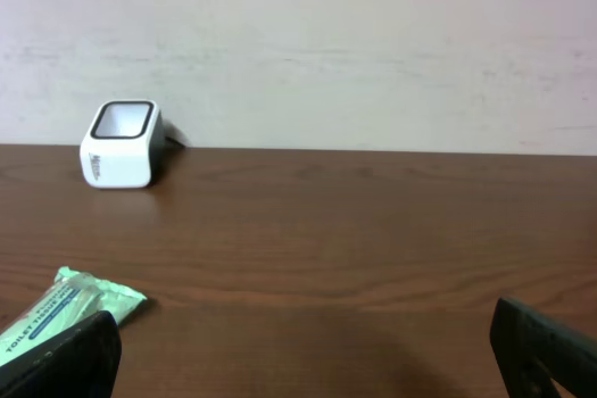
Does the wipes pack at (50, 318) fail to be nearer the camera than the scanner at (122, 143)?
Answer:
No.
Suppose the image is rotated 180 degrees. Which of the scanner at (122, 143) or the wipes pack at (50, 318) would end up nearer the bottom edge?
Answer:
The scanner.
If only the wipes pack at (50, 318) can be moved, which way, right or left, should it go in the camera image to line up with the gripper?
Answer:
Right.
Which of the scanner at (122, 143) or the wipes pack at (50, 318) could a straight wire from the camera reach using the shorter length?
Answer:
The wipes pack.
